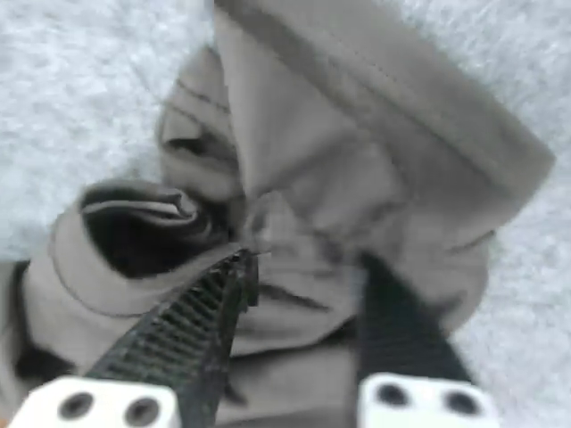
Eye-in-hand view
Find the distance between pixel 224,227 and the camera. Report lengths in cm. Roughly 13.6 centimeters from the viewpoint.
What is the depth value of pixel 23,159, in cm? Looks like 13.6 centimeters.
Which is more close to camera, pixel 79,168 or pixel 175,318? Pixel 175,318, by the look of it.
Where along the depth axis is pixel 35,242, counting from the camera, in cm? Around 16.0 centimeters.
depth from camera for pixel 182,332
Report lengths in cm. It's 9.5 centimeters away.
